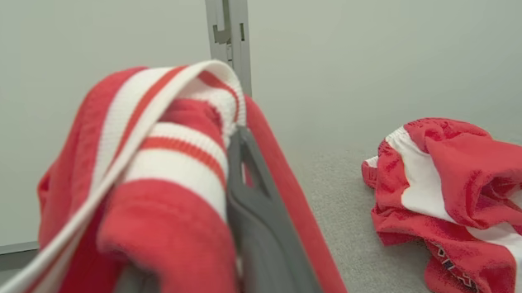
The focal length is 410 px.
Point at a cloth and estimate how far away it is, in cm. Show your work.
Pixel: (453, 179)
Edge pixels: (430, 288), (495, 140)
Apparent span = sqrt((495 - 430)^2 + (288 - 140)^2) = 162 px
Real span ≈ 12.7 cm
Distance from the camera = focal length * real span / apparent span = 410 * 12.7 / 162 = 32.1 cm
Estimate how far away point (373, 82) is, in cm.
84.3
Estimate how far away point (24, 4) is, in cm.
73.5
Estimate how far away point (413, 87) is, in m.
0.856
